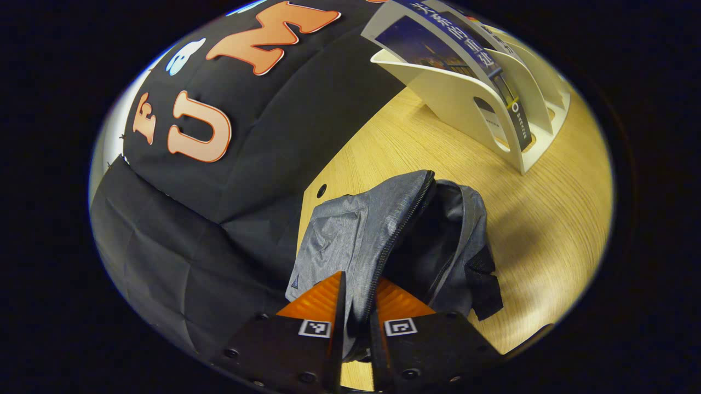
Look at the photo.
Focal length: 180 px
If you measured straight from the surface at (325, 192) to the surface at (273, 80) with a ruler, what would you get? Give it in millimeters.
457 mm
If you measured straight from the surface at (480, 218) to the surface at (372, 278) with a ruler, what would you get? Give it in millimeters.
133 mm
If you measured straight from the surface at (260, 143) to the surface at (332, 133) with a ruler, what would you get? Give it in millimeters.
265 mm
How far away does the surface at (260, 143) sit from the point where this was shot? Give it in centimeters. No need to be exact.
55 cm
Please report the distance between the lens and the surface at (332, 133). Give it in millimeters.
579 mm
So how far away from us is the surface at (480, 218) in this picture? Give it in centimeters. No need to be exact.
14 cm
